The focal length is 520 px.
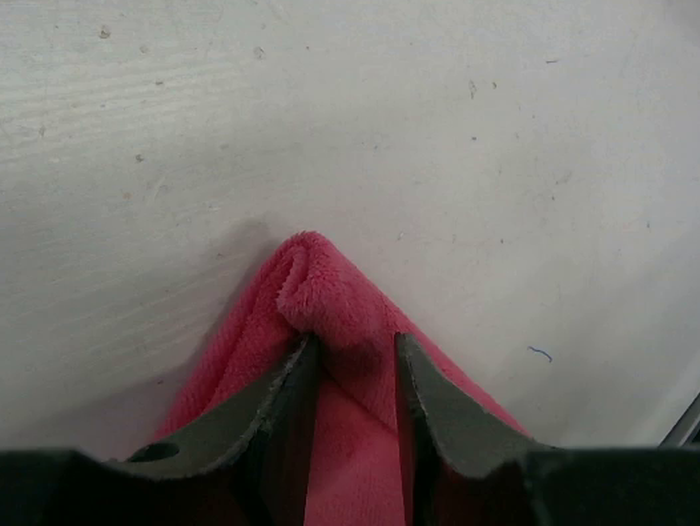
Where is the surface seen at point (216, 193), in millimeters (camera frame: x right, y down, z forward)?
(-38, -20, 151)

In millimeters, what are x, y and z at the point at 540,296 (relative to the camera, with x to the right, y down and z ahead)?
(95, 17, 252)

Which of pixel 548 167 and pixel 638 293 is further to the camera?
pixel 638 293

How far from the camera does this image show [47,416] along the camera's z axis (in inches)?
5.13

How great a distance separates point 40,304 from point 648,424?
1.205ft

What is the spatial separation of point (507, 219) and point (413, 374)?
0.477 ft

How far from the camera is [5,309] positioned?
0.12m

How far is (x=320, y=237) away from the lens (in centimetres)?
15.7

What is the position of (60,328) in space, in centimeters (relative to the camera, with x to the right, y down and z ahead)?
(-7.0, 1.6, 13.0)

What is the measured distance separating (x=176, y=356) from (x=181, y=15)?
0.09 metres

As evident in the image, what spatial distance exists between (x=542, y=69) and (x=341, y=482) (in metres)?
0.20

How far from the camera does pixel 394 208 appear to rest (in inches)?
7.52

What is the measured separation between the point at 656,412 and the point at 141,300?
1.165ft

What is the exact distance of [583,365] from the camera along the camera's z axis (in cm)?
28.4

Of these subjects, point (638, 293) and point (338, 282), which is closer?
point (338, 282)

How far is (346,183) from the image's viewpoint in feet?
0.58

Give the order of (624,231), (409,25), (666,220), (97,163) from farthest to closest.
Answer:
(666,220) > (624,231) > (409,25) > (97,163)

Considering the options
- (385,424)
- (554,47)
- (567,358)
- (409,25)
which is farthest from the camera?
(567,358)

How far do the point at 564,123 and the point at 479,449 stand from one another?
0.747ft

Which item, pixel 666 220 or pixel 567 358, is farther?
pixel 666 220

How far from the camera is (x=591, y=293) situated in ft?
0.93

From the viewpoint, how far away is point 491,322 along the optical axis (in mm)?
230

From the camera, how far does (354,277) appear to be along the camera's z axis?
0.510ft
